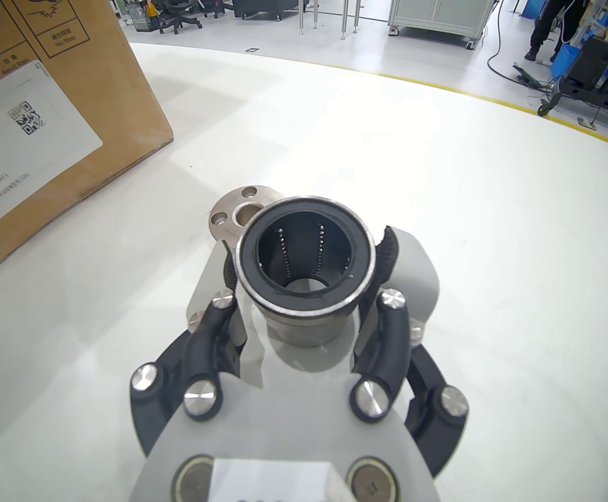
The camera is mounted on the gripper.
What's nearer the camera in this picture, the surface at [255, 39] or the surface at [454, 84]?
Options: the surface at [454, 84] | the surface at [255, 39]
the surface at [454, 84]

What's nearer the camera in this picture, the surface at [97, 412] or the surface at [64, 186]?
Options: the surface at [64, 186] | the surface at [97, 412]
the surface at [97, 412]

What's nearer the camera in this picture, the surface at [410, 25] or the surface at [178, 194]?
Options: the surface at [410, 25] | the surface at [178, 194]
the surface at [178, 194]

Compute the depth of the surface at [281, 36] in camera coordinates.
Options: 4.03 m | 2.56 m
2.56 m

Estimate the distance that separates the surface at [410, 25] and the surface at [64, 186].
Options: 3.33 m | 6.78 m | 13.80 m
3.33 m

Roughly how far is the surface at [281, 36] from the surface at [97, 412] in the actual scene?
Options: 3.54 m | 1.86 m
3.54 m

